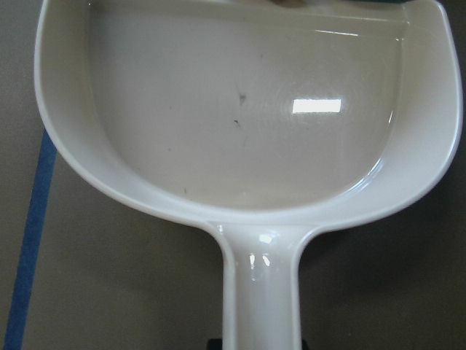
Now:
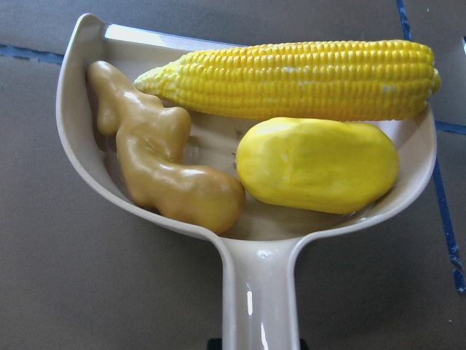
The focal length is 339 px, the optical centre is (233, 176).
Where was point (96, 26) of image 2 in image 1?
out of view
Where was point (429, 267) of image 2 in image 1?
out of view
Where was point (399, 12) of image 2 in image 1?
out of view
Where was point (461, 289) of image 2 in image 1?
out of view
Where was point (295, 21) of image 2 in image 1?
out of view
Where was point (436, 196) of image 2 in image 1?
out of view
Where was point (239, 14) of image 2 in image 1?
out of view
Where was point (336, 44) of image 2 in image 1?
out of view
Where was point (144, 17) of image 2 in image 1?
out of view
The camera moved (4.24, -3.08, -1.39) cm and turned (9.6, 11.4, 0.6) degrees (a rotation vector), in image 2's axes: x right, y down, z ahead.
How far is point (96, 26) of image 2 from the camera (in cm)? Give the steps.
Same point in image 1: out of view, so can't triangulate
Depth ~ 22.8 cm
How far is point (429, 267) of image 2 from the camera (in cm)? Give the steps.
Same point in image 1: out of view, so can't triangulate
Depth ~ 27.9 cm
